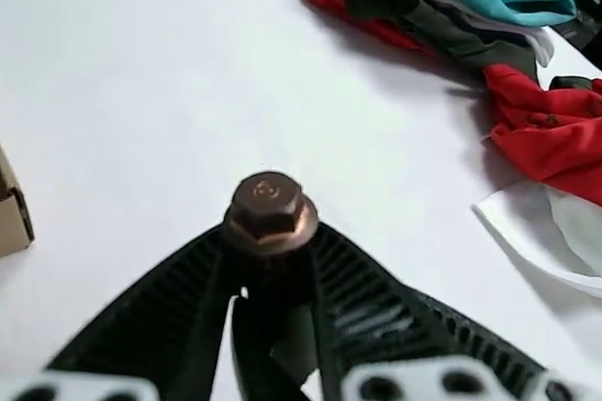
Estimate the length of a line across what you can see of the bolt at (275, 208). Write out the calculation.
Actual size ≈ 2.0 cm
Edge pixels: (257, 256), (288, 176)
Size in pixels = √((288 − 257)² + (256 − 176)²) = 86 px
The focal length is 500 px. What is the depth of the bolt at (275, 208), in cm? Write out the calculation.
Distance from the camera = focal length × actual size / size in pixels = 500 × 2.0 / 86 = 11.6 cm
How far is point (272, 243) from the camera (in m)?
0.110
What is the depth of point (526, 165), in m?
0.336
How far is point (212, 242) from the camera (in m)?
0.116
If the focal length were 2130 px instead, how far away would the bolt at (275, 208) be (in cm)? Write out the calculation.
Distance from the camera = focal length × actual size / size in pixels = 2130 × 2.0 / 86 = 49.5 cm
